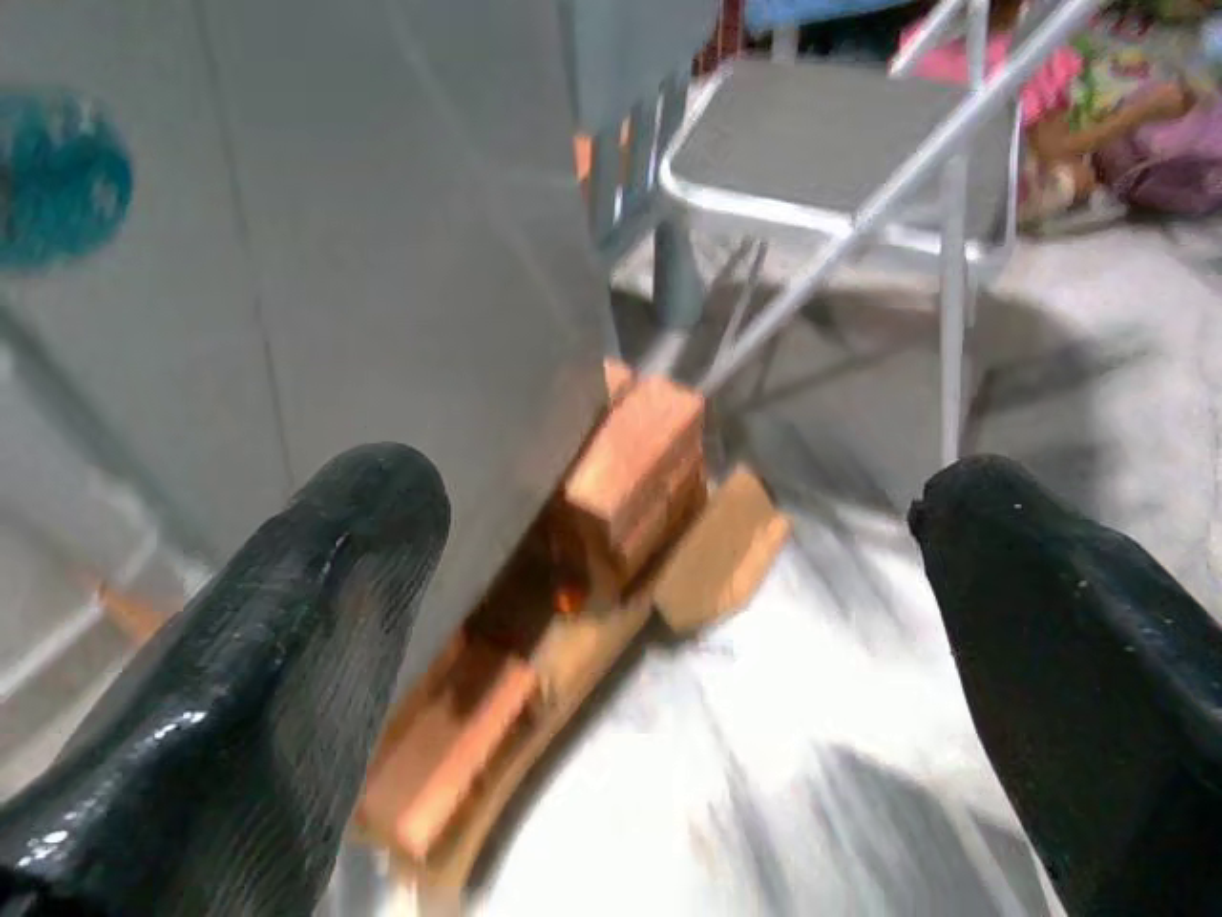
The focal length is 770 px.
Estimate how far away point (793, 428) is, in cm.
105.2
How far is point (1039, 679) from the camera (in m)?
0.07
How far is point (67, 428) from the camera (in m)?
0.37
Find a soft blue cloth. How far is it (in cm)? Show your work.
Position in the image: (65, 167)
Opposite edges: (65, 94), (65, 258)
Size in the image = 258 − 94 = 164 px
Real size ≈ 6.2 cm
Distance = focal length × real size ÷ size in the image = 770 × 6.2 ÷ 164 = 29.1 cm
